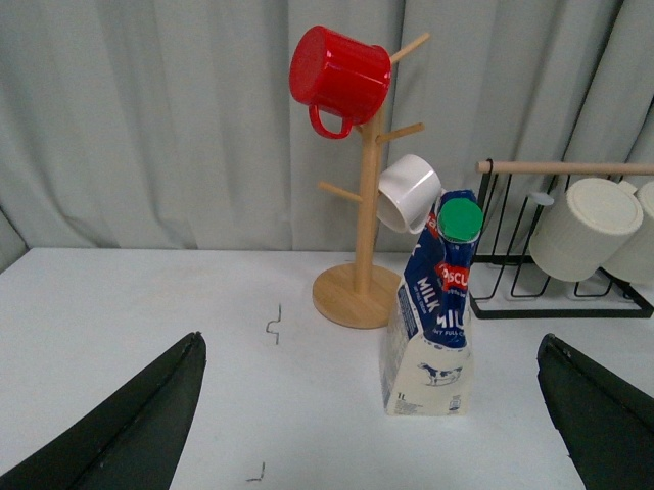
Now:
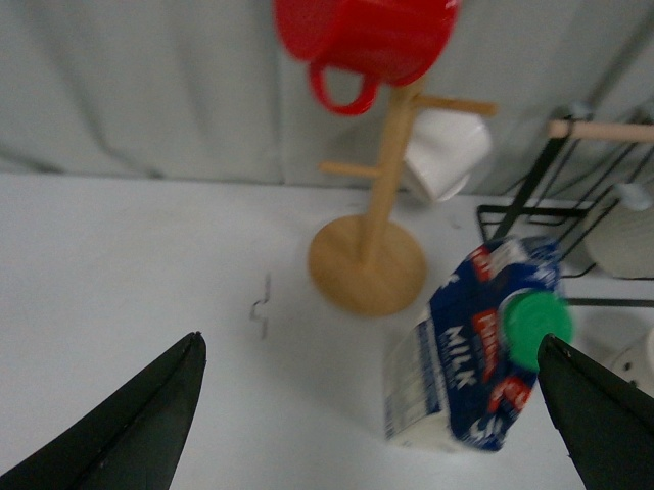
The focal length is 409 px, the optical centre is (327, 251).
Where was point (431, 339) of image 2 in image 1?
[408, 292]
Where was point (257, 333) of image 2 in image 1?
[271, 341]
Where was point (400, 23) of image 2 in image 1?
[358, 78]
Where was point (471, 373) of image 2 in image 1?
[436, 301]
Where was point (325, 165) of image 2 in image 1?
[322, 184]
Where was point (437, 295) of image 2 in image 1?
[410, 262]
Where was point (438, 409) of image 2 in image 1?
[416, 330]
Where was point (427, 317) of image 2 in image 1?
[404, 282]
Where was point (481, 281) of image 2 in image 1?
[435, 238]
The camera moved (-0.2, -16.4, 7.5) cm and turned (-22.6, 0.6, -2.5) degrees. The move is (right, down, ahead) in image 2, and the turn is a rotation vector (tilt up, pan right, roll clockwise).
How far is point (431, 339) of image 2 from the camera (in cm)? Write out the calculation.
Match in image 1: (408, 292)
Lens distortion: small
With the camera's turn undone = (408, 292) rotated by (22.6, -0.6, 2.5) degrees = (408, 131)
Parallax in y = 131 - 339 = -208 px
Pixels from centre = 131 - 251 = -120 px
Depth = (focal length * move down - pixels from centre * move ahead) / parallax = (409 * (-16.4) - (-120) * 7.5) / (-208) = (-6707.6 - (-900)) / (-208) = -5807.6 / (-208) = 27.9 cm
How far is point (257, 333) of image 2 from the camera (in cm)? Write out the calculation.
Match in image 1: (271, 341)
Lens distortion: small
With the camera's turn undone = (271, 341) rotated by (22.6, -0.6, 2.5) degrees = (267, 175)
Parallax in y = 175 - 333 = -158 px
Pixels from centre = 175 - 251 = -76 px
Depth = (focal length * move down - pixels from centre * move ahead) / parallax = (409 * (-16.4) - (-76) * 7.5) / (-158) = (-6707.6 - (-570)) / (-158) = -6137.6 / (-158) = 38.8 cm
